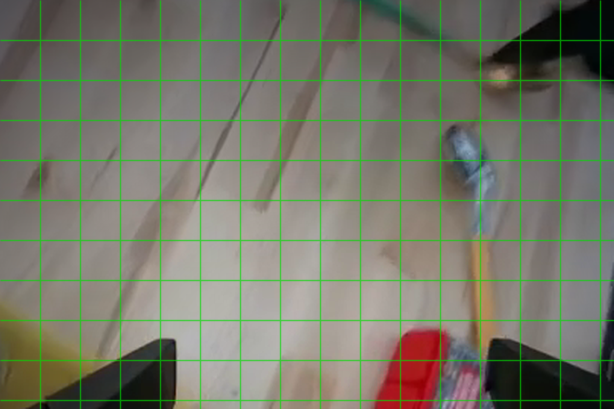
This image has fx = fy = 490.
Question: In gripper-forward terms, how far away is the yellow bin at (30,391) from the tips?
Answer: 0.121 m

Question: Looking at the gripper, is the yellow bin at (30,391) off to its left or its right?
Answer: Left

